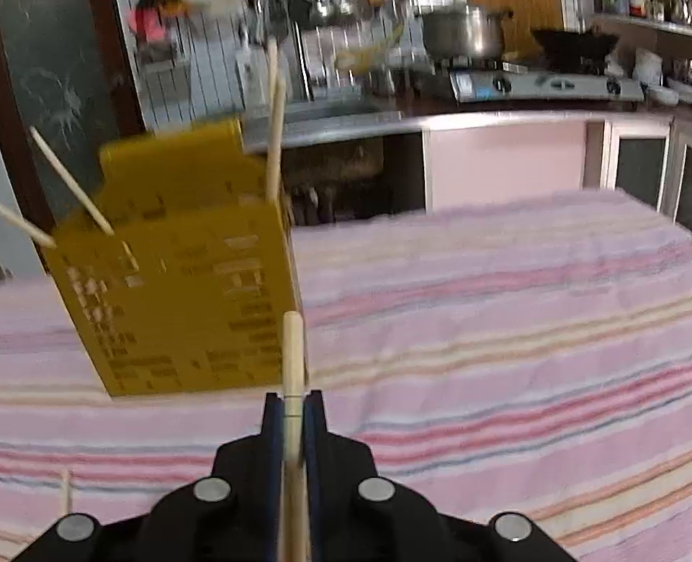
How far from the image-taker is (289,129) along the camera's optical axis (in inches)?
39.61

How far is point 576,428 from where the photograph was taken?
22.7cm

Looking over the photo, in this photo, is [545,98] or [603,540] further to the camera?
[545,98]

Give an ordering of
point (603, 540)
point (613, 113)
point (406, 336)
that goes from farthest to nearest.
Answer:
point (613, 113) > point (406, 336) > point (603, 540)

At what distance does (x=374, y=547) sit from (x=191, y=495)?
0.110 ft

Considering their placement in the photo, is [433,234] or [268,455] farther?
[433,234]

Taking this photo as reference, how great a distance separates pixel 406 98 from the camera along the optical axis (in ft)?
4.038

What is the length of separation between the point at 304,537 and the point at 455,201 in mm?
1118

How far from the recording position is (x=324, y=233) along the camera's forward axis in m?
0.463

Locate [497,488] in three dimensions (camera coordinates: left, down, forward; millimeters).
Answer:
(-82, 106, 205)

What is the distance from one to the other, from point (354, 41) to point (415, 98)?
33.5 centimetres

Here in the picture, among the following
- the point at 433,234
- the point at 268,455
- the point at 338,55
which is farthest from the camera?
the point at 338,55

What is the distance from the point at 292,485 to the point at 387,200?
4.431 feet

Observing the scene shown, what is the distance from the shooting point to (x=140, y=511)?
20.2 centimetres

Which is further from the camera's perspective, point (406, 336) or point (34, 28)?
point (34, 28)

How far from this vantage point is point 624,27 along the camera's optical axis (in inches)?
54.50

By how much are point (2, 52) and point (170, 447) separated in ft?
5.733

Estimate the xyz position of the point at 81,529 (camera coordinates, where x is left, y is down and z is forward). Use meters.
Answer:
(0.042, 0.041, 0.055)

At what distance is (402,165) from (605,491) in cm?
101.7

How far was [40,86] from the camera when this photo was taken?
124.2 cm

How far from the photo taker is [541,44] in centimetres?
122.2

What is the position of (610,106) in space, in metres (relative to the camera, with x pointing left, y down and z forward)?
(-0.813, -0.518, 1.094)

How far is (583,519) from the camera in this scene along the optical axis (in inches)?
6.99
